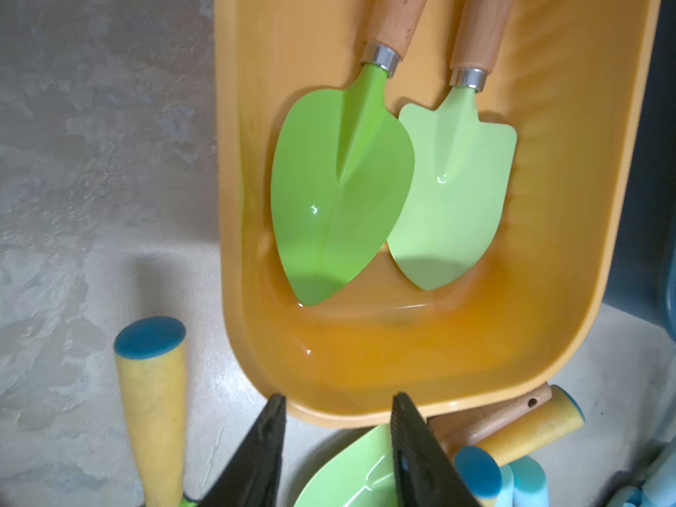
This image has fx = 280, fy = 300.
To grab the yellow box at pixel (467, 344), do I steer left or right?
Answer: Right, I think.
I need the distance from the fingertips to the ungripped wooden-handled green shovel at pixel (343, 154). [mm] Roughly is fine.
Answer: 100 mm away.
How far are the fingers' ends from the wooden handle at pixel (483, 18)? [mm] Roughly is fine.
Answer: About 171 mm.
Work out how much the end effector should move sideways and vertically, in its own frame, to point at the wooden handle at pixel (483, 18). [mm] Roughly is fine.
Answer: Move 65 mm to the right and 119 mm up.
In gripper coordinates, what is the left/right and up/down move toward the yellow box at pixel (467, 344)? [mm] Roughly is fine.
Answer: To center the yellow box at pixel (467, 344) on the tool axis, the gripper moves 63 mm to the right and 23 mm down.
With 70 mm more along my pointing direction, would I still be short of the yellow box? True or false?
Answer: False
